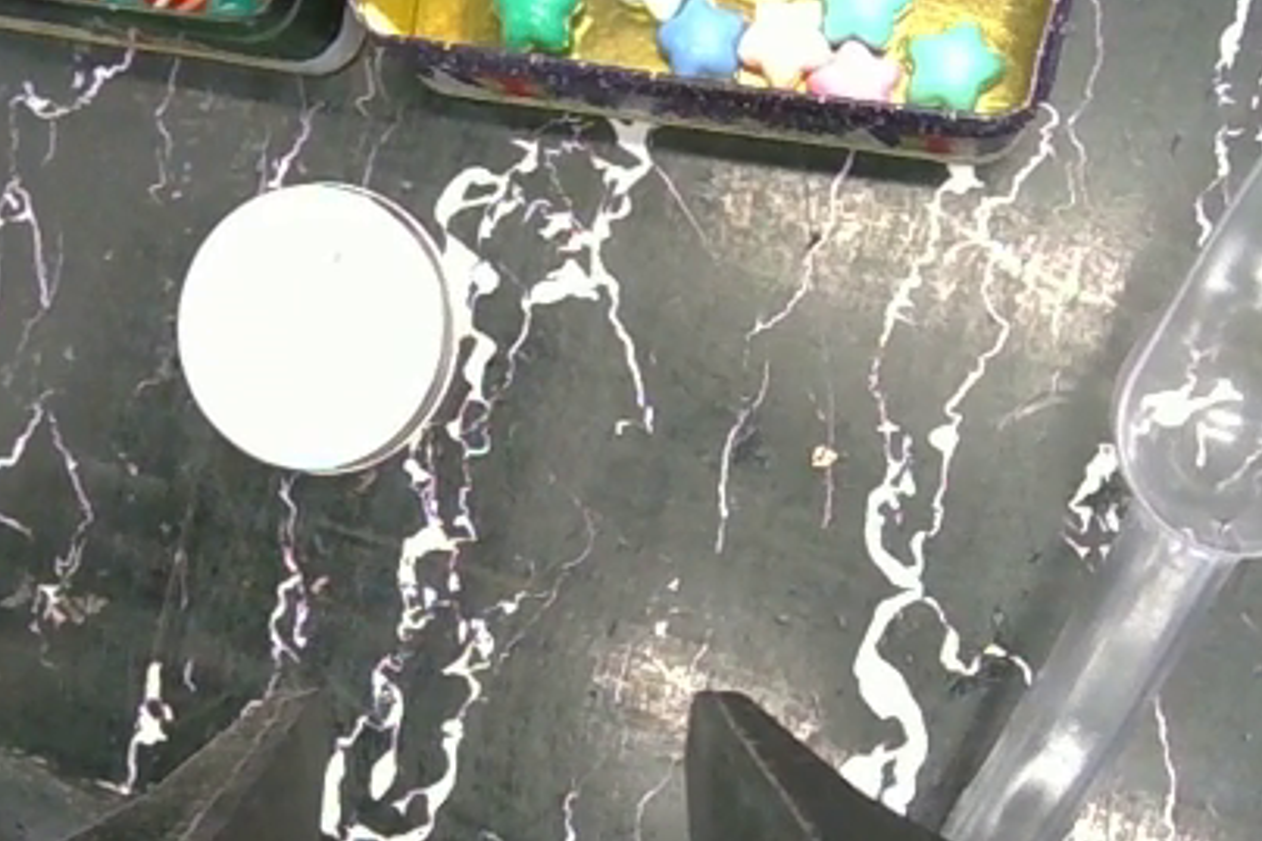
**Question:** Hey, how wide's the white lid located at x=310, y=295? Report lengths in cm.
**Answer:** 8.4 centimeters

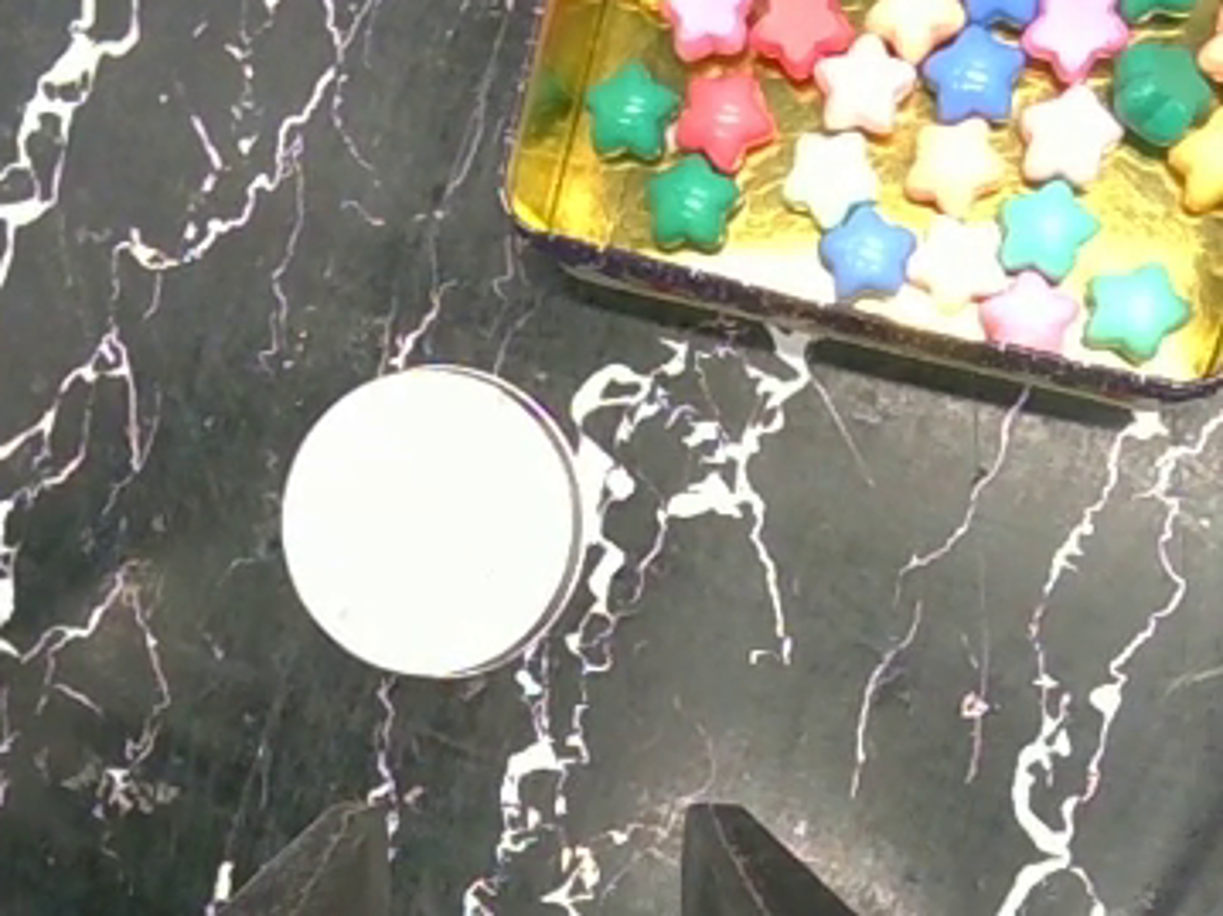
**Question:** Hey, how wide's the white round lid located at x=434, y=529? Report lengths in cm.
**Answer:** 8.4 centimeters

